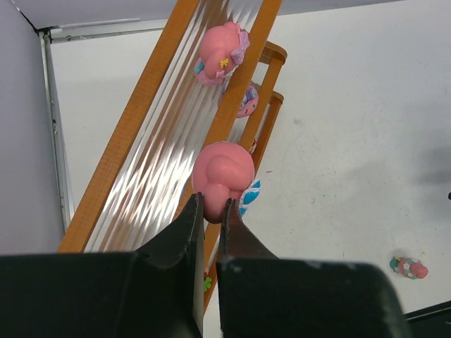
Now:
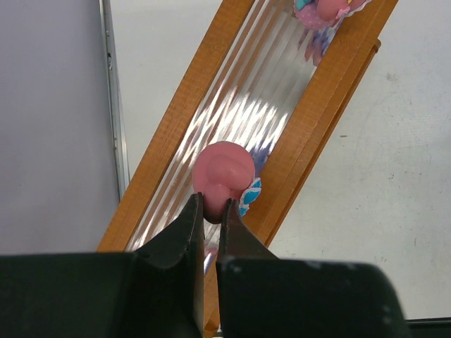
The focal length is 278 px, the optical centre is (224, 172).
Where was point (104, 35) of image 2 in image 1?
[49, 104]
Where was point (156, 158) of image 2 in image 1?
[97, 189]
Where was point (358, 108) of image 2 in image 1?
[276, 147]
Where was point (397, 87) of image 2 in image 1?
[304, 129]
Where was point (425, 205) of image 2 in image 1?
[345, 221]
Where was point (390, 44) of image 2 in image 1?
[291, 96]
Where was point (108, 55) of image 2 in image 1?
[53, 121]
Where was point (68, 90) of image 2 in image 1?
[13, 152]
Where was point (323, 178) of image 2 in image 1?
[257, 209]
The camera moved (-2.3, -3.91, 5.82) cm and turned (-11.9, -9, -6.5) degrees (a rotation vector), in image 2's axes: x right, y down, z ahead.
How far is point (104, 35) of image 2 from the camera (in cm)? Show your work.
In image 1: (49, 104)
Lens distortion: small
With the camera's turn undone = (49, 104) rotated by (11.9, 9, 6.5) degrees = (106, 30)
Disparity in y = 30 - 35 = -5 px, too small to triangulate
Depth by eye ≈ 52.6 cm
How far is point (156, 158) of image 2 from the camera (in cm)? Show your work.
In image 1: (97, 189)
Lens distortion: small
With the camera's turn undone = (97, 189) rotated by (11.9, 9, 6.5) degrees = (148, 120)
Disparity in y = 120 - 158 = -38 px
Pixels from centre = 120 - 172 = -52 px
Depth = (focal length · move down - pixels from centre · move ahead) / disparity = (278 · (-3.91) - (-52) · 5.82) / (-38) = (-1086.98 - (-302.64)) / (-38) = -784.34 / (-38) = 20.6 cm
